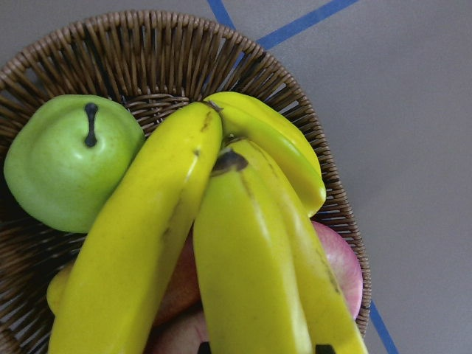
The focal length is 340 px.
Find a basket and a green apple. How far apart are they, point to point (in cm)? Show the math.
Basket: pixel (133, 44), depth ≈ 20.8 cm
Green apple: pixel (66, 158), depth ≈ 14.5 cm
Offset in the image plane ≈ 7.4 cm
Depth offset = 20.8 - 14.5 = 6.3 cm
Distance = sqrt(offset in the image plane^2 + depth offset^2) = sqrt(7.4^2 + 6.3^2) = 9.7 cm
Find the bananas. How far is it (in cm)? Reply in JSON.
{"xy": [243, 250], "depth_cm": 13.3}
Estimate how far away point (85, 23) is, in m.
0.19
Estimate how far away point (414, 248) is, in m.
0.34
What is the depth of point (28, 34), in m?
0.21
